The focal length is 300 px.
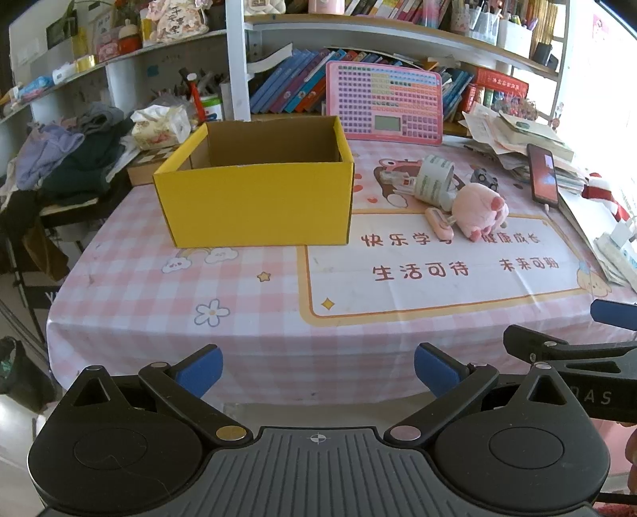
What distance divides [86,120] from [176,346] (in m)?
0.67

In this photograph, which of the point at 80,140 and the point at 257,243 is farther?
the point at 80,140

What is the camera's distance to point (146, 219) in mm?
439

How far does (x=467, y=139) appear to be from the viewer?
729 mm

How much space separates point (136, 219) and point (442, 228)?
496mm

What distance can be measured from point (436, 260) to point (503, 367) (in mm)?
177

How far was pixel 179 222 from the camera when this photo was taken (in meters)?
0.34

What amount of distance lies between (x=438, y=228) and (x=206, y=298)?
1.072ft

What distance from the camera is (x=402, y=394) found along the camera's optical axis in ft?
1.18

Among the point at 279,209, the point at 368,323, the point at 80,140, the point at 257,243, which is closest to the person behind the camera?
the point at 368,323

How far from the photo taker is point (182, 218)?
0.34 meters

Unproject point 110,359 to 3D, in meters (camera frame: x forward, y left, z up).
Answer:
(0.314, 0.277, -0.111)

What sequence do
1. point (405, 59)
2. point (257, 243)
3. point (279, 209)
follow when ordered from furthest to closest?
point (405, 59) > point (257, 243) > point (279, 209)

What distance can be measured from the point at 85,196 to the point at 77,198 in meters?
0.03

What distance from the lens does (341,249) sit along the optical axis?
38.5 cm

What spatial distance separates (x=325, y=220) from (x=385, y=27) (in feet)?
2.03

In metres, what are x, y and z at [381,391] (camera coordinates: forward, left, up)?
(0.352, -0.078, -0.148)

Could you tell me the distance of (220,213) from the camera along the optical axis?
0.34m

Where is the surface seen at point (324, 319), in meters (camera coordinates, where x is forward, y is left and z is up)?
(0.306, -0.005, -0.046)

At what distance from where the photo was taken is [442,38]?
550 millimetres

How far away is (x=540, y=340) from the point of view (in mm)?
123

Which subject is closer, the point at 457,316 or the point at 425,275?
the point at 457,316
